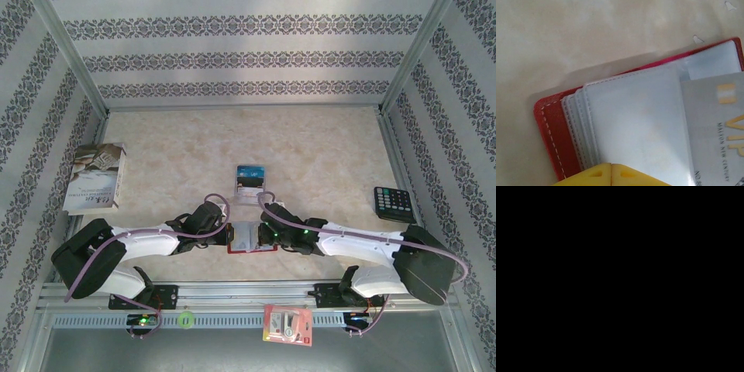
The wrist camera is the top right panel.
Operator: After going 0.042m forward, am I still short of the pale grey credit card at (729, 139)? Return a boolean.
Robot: False
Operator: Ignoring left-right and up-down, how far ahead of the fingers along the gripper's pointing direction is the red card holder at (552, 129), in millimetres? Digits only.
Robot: 6
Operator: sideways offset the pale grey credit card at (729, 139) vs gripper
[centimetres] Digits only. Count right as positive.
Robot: 6.2
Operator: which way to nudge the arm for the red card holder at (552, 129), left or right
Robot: left
